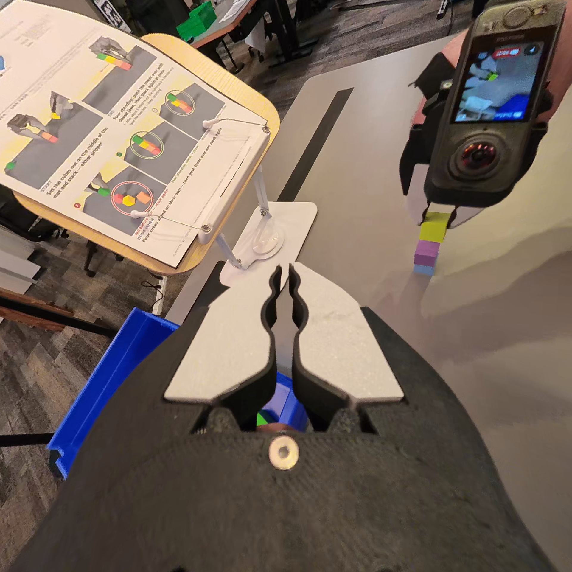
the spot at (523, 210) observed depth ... 33cm
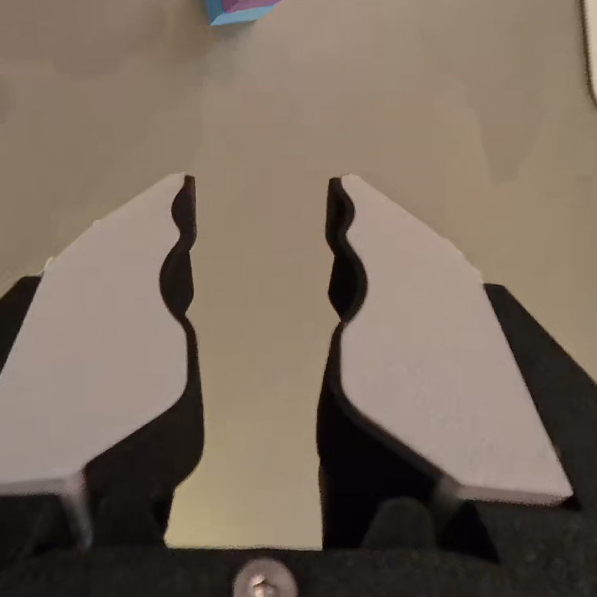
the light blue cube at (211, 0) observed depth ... 22cm
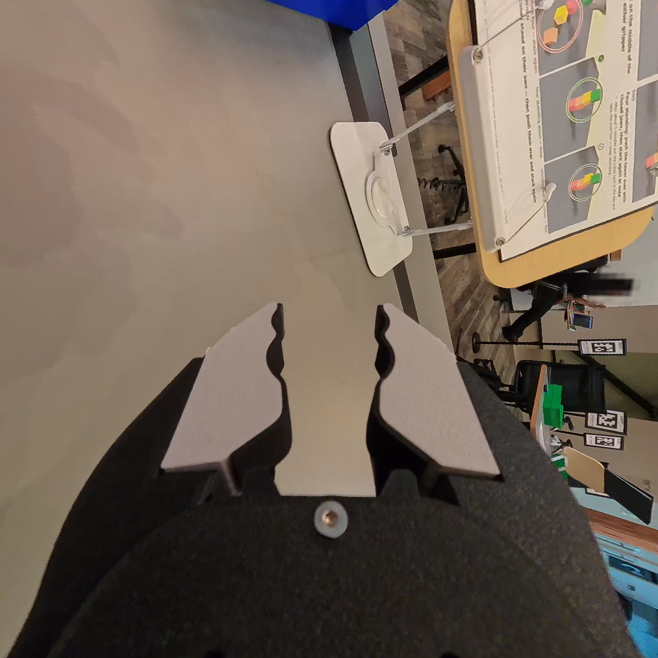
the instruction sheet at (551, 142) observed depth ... 33cm
